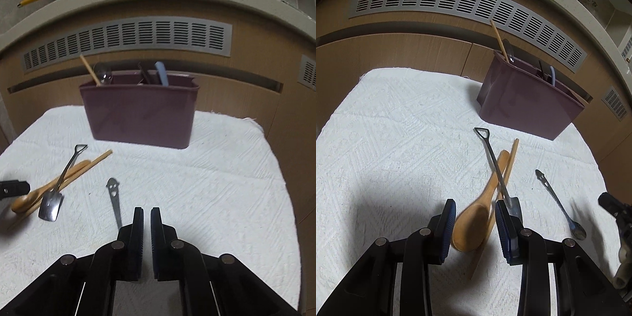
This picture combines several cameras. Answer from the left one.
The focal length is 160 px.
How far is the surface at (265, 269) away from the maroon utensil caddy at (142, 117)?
Roughly 260 millimetres
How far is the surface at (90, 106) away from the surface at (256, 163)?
Roughly 290 millimetres
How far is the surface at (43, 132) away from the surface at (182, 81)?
Roughly 326 millimetres
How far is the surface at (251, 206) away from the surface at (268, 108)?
Roughly 292 millimetres
